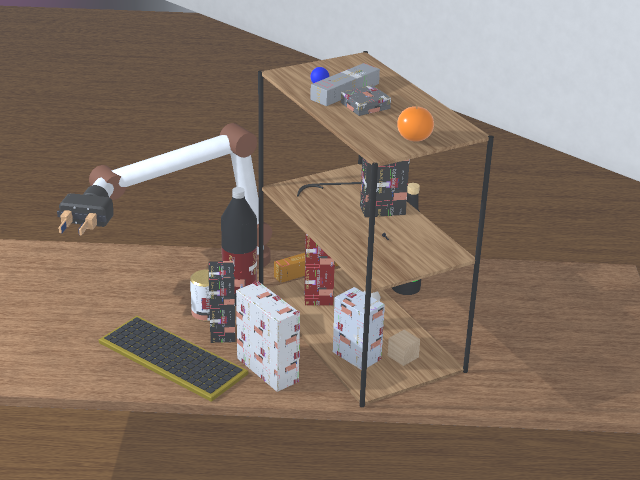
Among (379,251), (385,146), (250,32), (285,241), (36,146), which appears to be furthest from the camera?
(250,32)

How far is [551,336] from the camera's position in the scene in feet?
9.451

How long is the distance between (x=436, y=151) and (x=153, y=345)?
0.864m

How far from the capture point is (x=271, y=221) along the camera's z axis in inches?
200.17

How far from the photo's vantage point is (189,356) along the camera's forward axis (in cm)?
274.8

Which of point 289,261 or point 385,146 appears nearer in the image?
point 385,146

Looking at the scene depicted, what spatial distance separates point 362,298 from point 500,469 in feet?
4.292

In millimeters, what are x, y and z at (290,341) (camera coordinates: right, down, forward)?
(-66, 228, 2623)

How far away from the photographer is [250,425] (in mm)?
3919

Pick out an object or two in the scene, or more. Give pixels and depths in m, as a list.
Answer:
- bottle [240,239]: 2.860 m

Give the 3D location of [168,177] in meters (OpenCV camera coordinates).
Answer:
(-0.700, -0.289, 5.408)

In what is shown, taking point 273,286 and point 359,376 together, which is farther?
point 273,286

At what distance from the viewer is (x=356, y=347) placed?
2715mm

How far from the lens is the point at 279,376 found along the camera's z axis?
8.695 ft

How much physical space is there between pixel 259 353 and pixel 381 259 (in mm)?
362

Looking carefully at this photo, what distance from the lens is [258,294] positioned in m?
2.659

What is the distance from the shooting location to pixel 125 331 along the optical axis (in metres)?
2.827

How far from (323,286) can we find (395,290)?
0.215m
